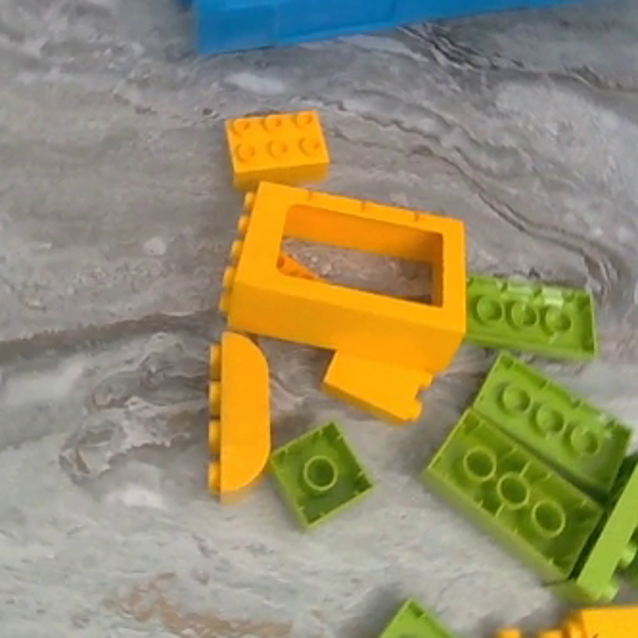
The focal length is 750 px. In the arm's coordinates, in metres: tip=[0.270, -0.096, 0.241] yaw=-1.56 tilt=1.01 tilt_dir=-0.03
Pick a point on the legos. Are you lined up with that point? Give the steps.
Legos: at (338, 328)
Going straight down, the gripper lands at: (236, 623)
Gap right in the image ≈ 0.040 m
Gap up in the image ≈ 0.109 m
Image right, in the arm's axes = (cos(yaw), sin(yaw)) = (cos(-1.56), sin(-1.56)) = (0.011, -1.000)
Image up, in the arm's axes = (-sin(yaw), cos(yaw)) = (1.000, 0.011)
Move = gap right · image right + gap up · image up = 0.040 · (0.011, -1.000) + 0.109 · (1.000, 0.011) = (0.109, -0.039) m
Target = tip + move = (0.270, -0.096) + (0.109, -0.039) = (0.379, -0.135) m
Distance to move = √(0.109² + (-0.039)²) = 0.116 m
Lined up (within 0.02 m)? 0.116 ≥ 0.02, so no
